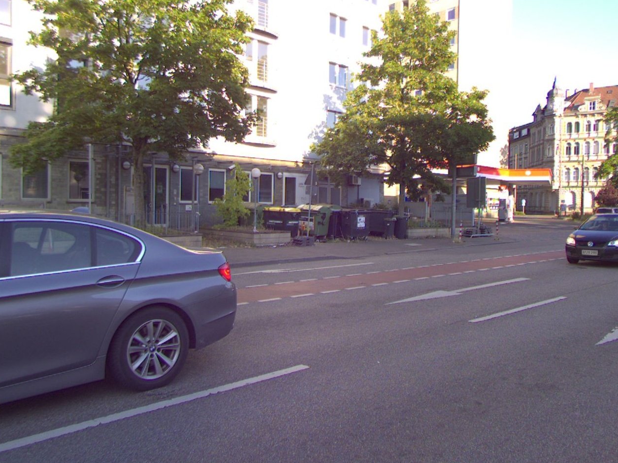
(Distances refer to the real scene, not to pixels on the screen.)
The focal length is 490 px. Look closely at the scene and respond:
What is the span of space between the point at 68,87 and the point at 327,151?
14.2 metres

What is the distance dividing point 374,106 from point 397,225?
17.6ft

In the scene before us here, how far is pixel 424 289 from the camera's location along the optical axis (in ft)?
30.4

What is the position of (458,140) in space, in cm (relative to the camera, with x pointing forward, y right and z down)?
(2163, 660, -387)

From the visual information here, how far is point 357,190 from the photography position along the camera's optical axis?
3043 centimetres

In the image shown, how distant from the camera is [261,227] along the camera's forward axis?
18.4 metres

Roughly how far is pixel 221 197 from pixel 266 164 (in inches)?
189

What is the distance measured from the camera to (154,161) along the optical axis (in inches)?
823

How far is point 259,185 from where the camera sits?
2510 cm

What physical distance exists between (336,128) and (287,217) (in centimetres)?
884

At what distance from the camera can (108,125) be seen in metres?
15.1

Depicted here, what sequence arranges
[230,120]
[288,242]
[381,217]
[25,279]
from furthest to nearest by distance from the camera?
[381,217] → [288,242] → [230,120] → [25,279]

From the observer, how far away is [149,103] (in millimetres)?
13456

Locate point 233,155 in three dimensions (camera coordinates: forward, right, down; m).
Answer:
(23.78, -3.72, -3.60)

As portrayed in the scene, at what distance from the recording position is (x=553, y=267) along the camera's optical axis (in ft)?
42.1

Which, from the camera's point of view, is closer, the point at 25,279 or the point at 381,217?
the point at 25,279

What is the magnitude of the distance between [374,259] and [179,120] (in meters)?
7.17

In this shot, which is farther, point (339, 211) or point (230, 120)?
point (339, 211)

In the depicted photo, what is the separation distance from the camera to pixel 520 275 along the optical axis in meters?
11.1

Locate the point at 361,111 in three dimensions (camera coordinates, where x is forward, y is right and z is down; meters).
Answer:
(25.09, 2.69, -5.96)

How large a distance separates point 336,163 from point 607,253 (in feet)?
45.8

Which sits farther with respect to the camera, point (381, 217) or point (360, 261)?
point (381, 217)

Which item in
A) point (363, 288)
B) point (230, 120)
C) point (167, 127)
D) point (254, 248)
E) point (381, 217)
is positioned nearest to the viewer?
point (363, 288)
